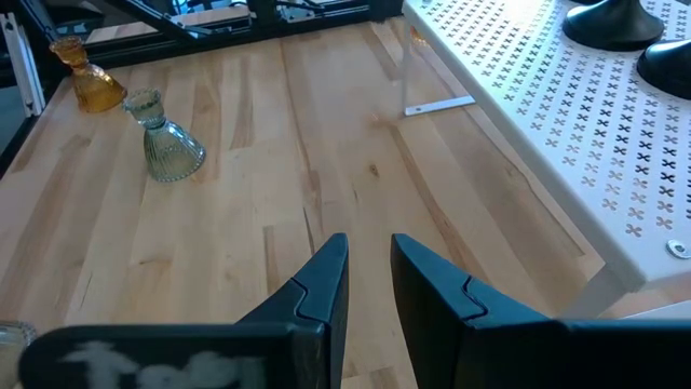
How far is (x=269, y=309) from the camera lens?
0.062 m

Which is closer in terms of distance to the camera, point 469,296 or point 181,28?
point 469,296

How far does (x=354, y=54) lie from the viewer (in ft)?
1.860

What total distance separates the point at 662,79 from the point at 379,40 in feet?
1.425

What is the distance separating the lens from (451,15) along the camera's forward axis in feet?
1.064

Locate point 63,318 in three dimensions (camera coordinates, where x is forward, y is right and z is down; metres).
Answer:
(0.307, -0.248, 0.111)

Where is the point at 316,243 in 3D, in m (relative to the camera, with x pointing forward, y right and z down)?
(0.338, -0.026, 0.049)

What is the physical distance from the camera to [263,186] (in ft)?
1.288

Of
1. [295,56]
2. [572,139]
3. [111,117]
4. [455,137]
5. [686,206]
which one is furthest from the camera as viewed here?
[295,56]

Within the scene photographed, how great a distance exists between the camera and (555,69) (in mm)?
256

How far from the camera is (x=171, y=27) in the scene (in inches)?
23.02

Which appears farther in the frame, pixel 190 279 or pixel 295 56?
pixel 295 56

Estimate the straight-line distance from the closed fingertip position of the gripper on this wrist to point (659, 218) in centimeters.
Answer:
15.3

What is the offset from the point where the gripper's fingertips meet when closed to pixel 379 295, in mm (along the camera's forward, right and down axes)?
(191, 20, 69)

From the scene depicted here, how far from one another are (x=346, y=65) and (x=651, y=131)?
0.420 metres

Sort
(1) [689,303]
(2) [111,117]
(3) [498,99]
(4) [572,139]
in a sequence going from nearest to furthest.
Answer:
(4) [572,139] < (3) [498,99] < (1) [689,303] < (2) [111,117]

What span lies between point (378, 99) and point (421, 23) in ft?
0.526

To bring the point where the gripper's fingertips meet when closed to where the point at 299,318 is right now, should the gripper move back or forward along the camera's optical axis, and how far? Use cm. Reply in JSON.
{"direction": "back", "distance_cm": 5.0}

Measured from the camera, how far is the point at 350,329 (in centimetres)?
28.3

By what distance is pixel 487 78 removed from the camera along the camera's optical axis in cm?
25.5

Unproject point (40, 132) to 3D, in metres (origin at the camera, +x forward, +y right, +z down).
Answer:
(0.495, -0.434, -0.086)

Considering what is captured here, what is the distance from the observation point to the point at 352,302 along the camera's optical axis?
0.977ft

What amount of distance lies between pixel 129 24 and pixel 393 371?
82.5 centimetres

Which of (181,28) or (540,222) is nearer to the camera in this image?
(540,222)

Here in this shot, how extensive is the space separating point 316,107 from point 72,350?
0.467m

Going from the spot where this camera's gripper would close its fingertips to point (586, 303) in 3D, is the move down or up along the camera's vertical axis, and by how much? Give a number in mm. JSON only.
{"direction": "down", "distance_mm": 43}

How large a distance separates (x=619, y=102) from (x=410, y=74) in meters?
0.323
